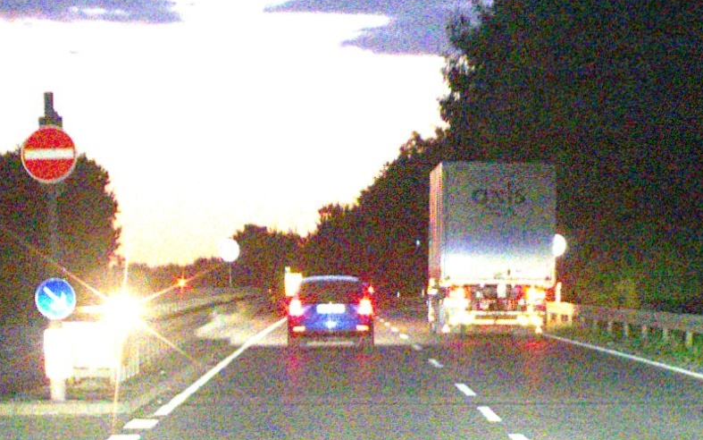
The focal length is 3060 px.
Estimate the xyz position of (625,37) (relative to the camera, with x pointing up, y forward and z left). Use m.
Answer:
(3.84, 64.76, -5.80)

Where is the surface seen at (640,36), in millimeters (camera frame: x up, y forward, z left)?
(3377, 56711, -5333)

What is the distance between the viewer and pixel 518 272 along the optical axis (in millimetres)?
67302

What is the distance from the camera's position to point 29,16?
32.4 metres

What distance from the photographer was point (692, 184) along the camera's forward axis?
69507mm

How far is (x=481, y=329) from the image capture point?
67.5 m

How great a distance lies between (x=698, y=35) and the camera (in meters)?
56.1

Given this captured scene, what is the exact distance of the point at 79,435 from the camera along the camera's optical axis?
100ft

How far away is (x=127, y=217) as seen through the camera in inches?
1272

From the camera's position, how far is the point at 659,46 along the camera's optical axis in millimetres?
56777

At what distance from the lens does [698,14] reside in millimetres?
55645
